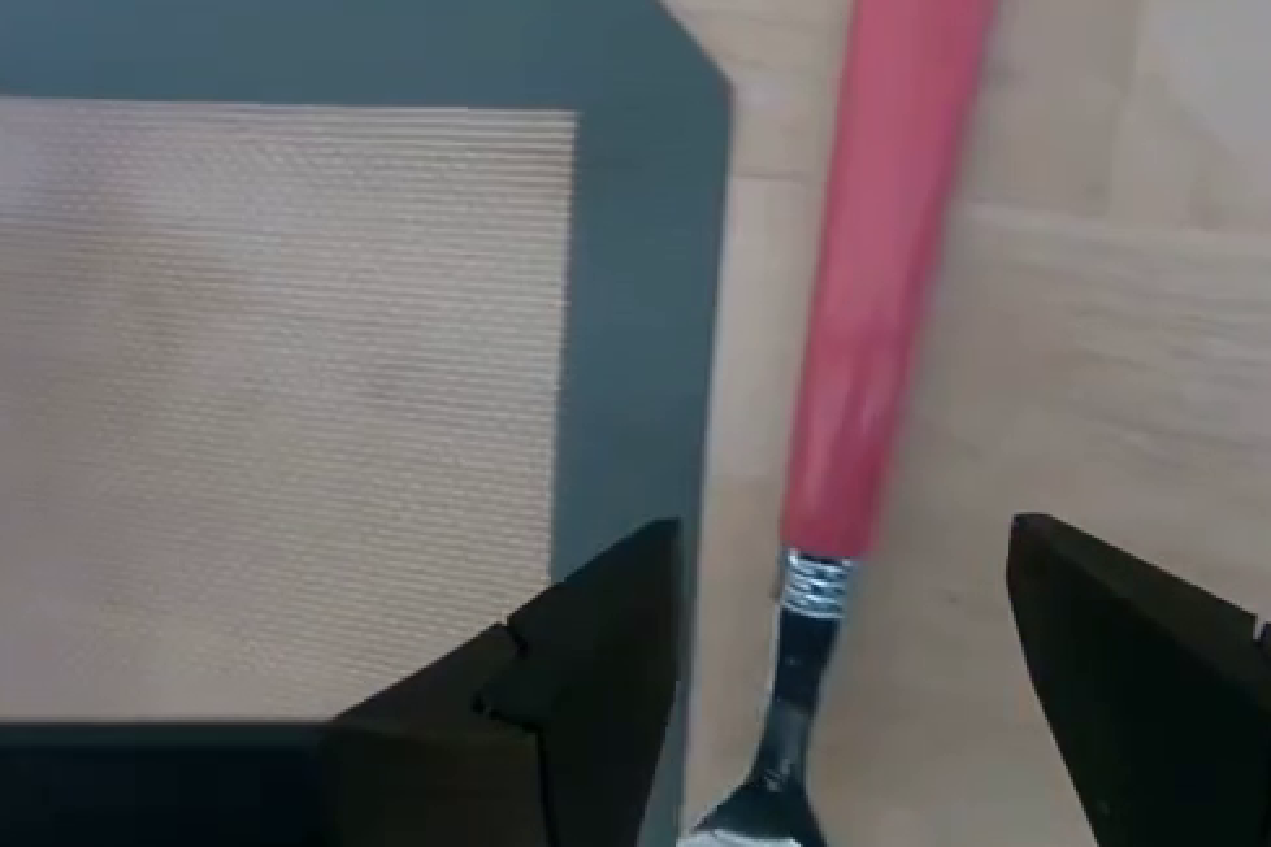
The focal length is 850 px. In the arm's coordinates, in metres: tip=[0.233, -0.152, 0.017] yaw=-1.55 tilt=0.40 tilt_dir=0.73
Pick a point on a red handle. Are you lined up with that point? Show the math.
Red handle: pixel (885, 268)
Spot straight below the gripper: (861, 526)
Error right in the image ≈ 0.003 m
Error up in the image ≈ 0.037 m
Image right, in the arm's axes = (cos(yaw), sin(yaw)) = (cos(-1.55), sin(-1.55)) = (0.021, -1.000)
Image up, in the arm's axes = (-sin(yaw), cos(yaw)) = (1.000, 0.021)
Move = error right · image right + error up · image up = 0.003 · (0.021, -1.000) + 0.037 · (1.000, 0.021) = (0.037, -0.002) m
Target = tip + move = (0.233, -0.152) + (0.037, -0.002) = (0.270, -0.154) m
Length of the move = √(0.037² + (-0.002)²) = 0.037 m
Lined up (within 0.02 m)? 0.037 ≥ 0.02, so no
